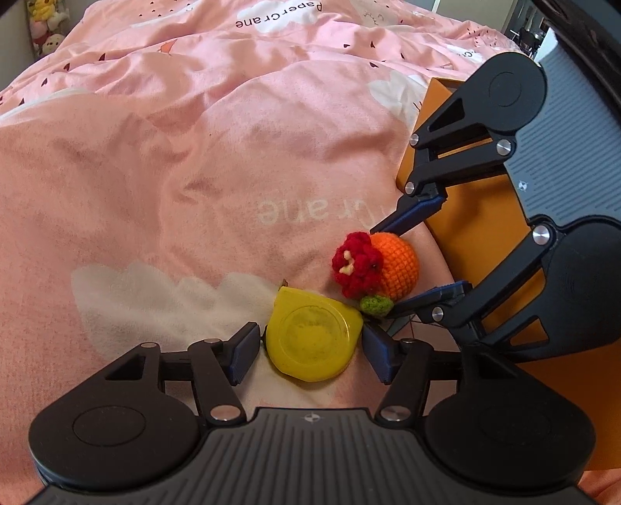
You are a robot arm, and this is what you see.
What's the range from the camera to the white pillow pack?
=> white pillow pack not found
